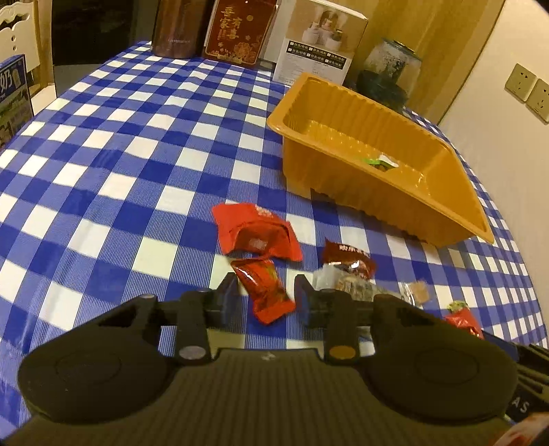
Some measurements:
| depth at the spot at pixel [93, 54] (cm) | 51.7 |
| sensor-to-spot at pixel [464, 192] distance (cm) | 26.7 |
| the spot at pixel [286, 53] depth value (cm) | 40.6 |
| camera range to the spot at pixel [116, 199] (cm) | 18.6 |
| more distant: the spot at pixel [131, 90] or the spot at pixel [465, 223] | spot at pixel [131, 90] |
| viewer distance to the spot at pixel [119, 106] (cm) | 26.7 |
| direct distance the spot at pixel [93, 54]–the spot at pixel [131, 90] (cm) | 50.0 |
